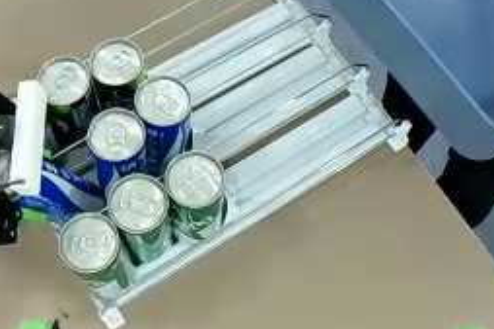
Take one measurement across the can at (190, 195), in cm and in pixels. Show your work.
Physical span ~ 4.6 cm
Edge pixels: (171, 198), (225, 192)
Apparent span = sqrt((225 - 171)**2 + (198 - 192)**2) = 54 px
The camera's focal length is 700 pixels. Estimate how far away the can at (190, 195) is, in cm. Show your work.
Distance from the camera = focal length * physical span / apparent span = 700 * 4.6 / 54 = 59.6 cm
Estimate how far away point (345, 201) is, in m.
0.737
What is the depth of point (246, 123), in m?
0.763
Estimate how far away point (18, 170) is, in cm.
45.6
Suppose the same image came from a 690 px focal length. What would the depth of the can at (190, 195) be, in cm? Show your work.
Distance from the camera = focal length * physical span / apparent span = 690 * 4.6 / 54 = 58.8 cm
